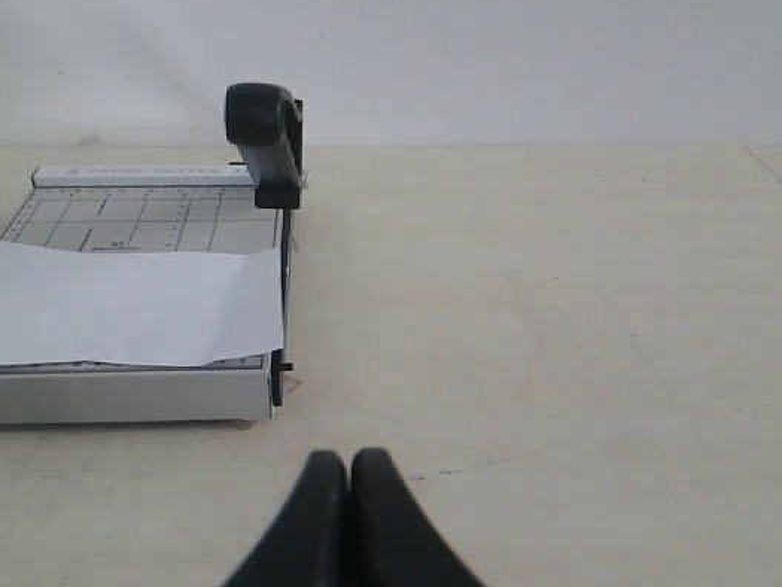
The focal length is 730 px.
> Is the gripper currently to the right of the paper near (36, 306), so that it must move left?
Yes
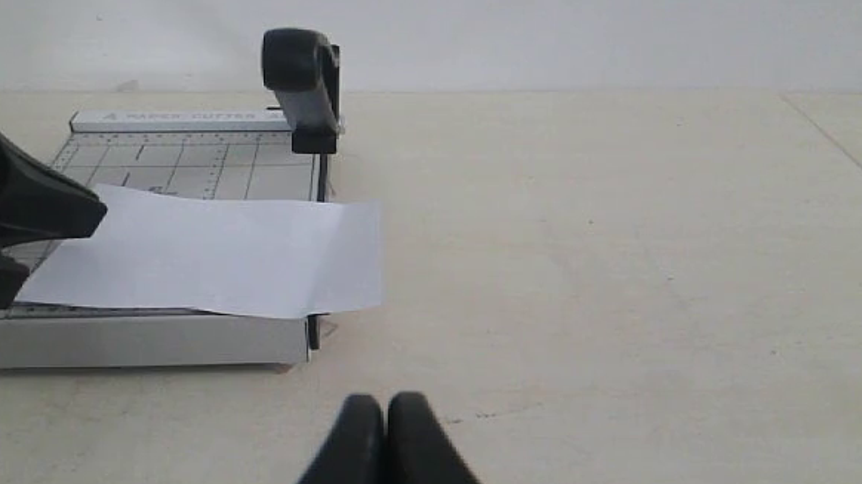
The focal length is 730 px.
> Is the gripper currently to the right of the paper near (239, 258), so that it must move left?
Yes
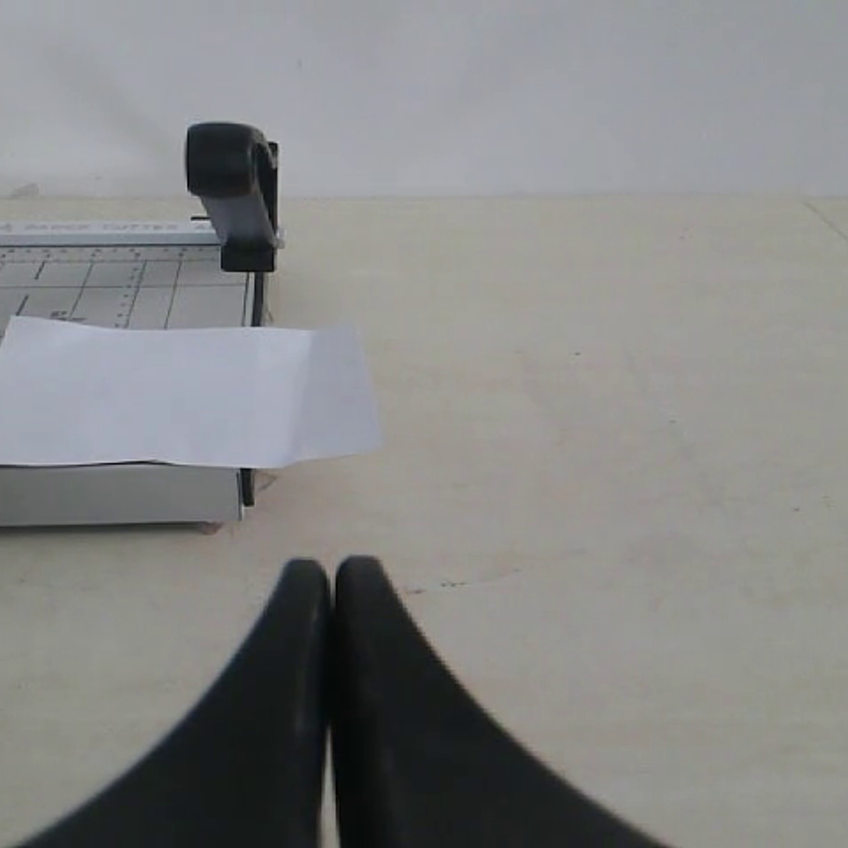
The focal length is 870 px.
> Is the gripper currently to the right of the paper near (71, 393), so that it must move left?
Yes
